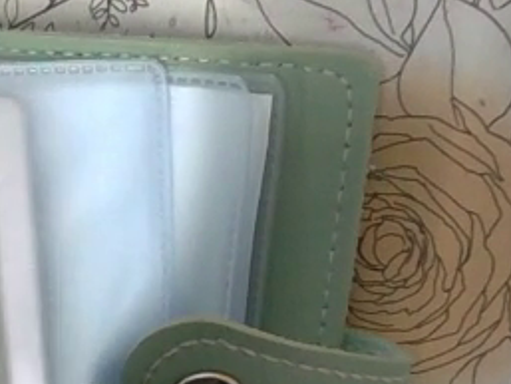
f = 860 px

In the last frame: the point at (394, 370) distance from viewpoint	4.6 in
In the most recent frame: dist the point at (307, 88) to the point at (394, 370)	1.7 in
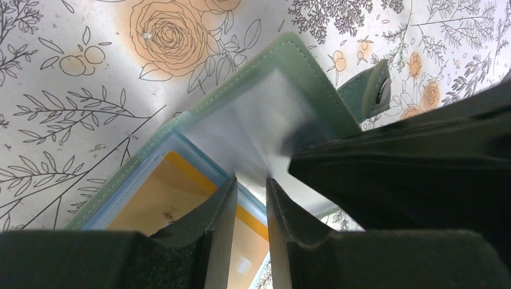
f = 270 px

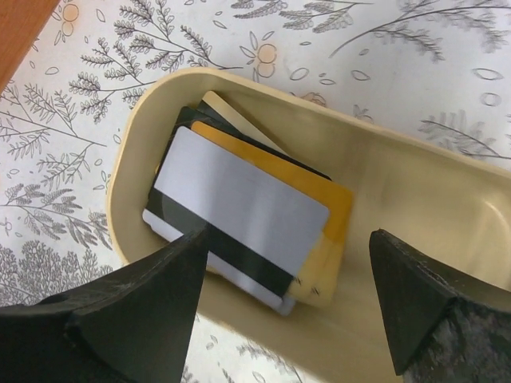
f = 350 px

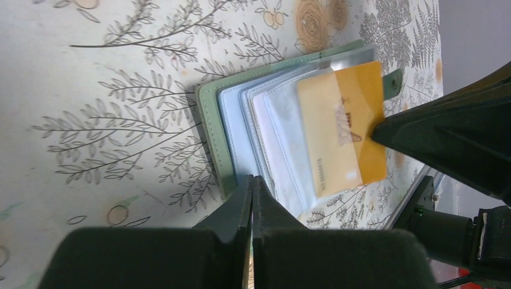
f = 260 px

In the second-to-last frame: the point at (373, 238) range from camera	5.5 in
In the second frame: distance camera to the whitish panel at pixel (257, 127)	5.2 in
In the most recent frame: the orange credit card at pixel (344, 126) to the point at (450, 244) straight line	10.0 in
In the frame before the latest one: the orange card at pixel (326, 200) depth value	5.8 in
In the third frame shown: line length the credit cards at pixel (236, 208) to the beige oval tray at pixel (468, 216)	4.1 in
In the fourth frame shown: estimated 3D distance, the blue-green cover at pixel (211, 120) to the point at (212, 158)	0.8 in
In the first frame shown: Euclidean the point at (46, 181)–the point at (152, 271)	0.9 in
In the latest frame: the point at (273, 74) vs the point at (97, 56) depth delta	2.0 in
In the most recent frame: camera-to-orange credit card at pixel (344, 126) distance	6.6 in
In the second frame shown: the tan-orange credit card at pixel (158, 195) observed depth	5.2 in
